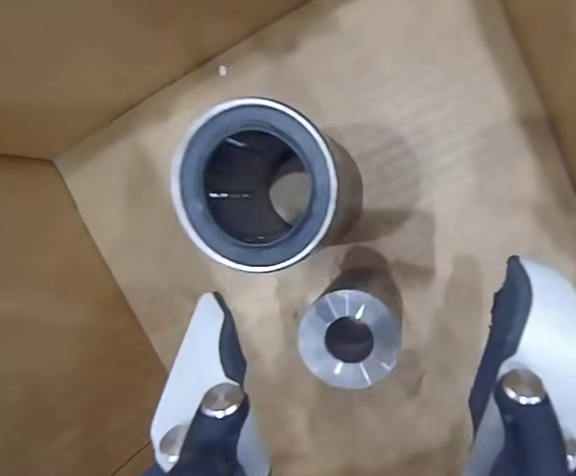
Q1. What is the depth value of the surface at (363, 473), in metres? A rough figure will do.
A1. 0.20 metres

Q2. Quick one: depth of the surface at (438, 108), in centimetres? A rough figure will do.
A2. 18 centimetres

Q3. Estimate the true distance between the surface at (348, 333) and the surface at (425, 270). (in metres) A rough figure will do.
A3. 0.06 metres

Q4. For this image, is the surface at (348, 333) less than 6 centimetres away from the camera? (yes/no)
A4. no

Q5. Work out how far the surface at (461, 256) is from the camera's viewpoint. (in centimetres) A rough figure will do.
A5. 18 centimetres

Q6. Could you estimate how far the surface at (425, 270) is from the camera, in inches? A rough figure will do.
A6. 7 inches

